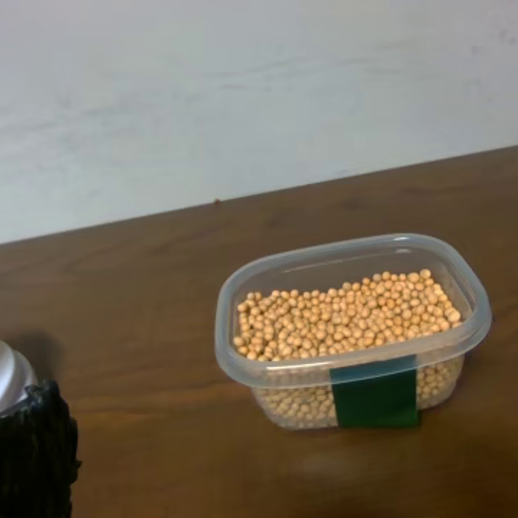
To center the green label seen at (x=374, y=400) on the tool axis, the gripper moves 46 millimeters to the right and 114 millimeters down.
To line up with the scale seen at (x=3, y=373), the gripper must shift left.
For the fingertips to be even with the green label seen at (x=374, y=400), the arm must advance 137 millimeters.
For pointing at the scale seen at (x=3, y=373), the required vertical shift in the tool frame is down.
